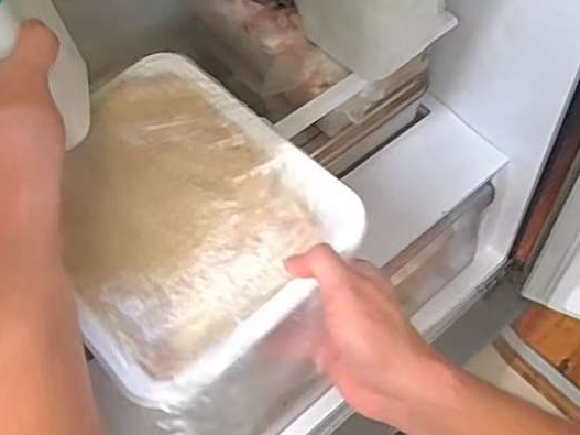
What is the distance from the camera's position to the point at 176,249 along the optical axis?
1.466ft

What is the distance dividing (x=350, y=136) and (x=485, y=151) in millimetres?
173

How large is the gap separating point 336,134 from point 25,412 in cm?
40.7

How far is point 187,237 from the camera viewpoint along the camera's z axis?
0.452 meters

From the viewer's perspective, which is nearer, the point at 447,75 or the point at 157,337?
the point at 157,337

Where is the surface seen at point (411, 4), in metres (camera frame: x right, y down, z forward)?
(0.101, -0.177, 0.494)

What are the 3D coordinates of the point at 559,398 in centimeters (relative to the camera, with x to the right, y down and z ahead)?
(59.5, 39.7, 133.2)

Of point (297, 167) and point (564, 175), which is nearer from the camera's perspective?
point (297, 167)

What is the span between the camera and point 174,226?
0.455 meters

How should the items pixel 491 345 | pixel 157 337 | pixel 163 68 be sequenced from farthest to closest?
pixel 491 345
pixel 163 68
pixel 157 337

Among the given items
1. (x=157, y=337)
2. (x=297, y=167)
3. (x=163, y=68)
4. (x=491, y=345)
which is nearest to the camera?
(x=157, y=337)

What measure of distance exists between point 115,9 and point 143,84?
0.909ft

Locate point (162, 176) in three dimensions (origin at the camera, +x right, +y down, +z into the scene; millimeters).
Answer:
(-94, -31, 471)

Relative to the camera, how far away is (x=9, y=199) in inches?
12.70

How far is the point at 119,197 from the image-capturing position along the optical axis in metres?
0.463

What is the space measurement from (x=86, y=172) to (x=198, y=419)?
20.7 cm

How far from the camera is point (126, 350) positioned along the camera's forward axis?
401mm

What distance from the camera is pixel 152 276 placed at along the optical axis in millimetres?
434

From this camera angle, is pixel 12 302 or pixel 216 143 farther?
pixel 216 143

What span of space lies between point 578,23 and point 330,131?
9.97 inches

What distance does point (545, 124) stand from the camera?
0.604 meters

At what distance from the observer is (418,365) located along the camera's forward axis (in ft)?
1.193

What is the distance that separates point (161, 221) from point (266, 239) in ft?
0.256
